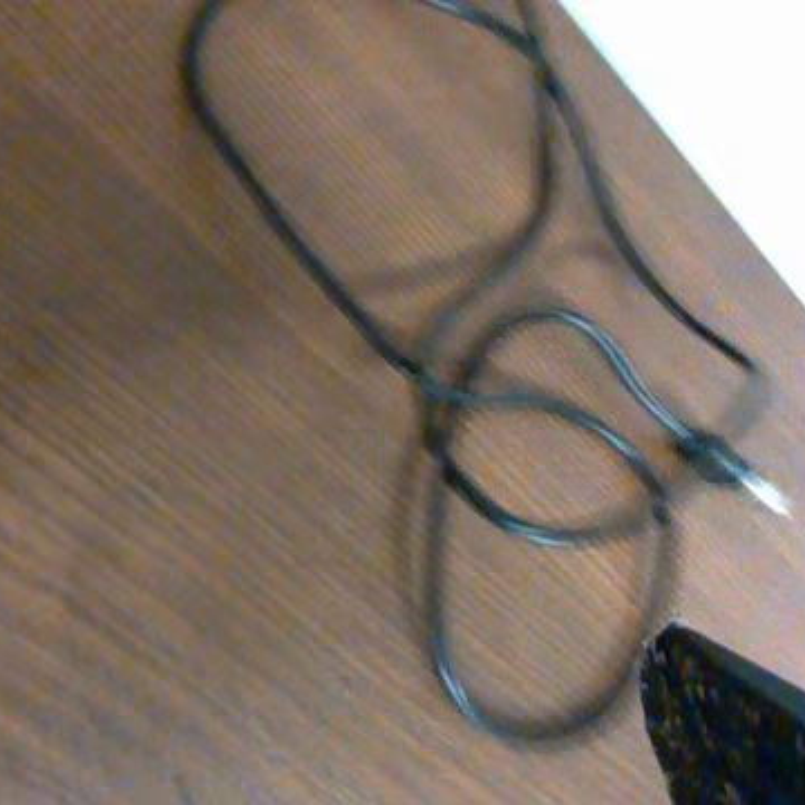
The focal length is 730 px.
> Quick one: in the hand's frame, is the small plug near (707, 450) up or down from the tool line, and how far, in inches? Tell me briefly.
Go 1.2 inches down.
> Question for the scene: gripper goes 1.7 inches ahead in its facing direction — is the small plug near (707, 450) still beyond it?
Yes.
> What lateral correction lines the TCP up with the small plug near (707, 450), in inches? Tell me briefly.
4.4 inches right, roughly.
